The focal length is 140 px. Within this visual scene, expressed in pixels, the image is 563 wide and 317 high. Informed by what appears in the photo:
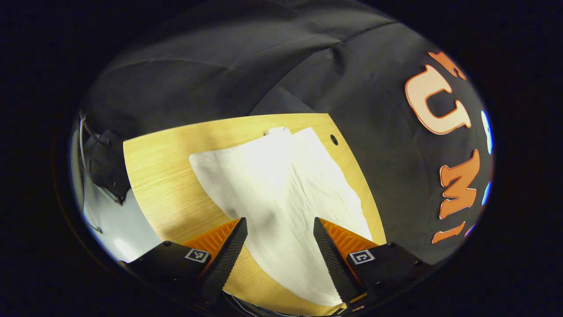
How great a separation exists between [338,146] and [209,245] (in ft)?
1.88

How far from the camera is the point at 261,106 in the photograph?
63.1cm

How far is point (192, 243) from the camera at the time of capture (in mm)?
75

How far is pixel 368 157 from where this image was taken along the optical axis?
613mm

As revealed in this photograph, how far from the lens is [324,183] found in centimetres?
37.5

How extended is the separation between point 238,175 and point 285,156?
0.13 m

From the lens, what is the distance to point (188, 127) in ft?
0.64

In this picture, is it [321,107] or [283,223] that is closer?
[283,223]

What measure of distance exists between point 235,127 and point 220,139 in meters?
0.05

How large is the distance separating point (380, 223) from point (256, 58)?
1.09 m

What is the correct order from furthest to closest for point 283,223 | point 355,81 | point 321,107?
1. point 321,107
2. point 355,81
3. point 283,223

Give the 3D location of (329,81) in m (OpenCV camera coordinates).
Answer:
(0.222, -0.428, 0.529)

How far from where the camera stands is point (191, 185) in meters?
0.17

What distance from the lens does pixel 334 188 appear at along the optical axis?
39.8 cm

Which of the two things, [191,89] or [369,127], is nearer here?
[191,89]

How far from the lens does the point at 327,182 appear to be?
38.6 cm

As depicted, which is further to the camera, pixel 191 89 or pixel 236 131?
pixel 191 89

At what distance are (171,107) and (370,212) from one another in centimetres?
100.8

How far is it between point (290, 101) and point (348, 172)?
1.478 ft

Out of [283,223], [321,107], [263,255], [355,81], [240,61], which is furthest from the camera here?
[321,107]

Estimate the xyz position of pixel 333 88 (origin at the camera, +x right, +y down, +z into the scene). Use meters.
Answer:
(0.242, -0.397, 0.550)

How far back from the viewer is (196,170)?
0.18m

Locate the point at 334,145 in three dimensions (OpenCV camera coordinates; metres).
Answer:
(0.203, -0.072, 0.515)
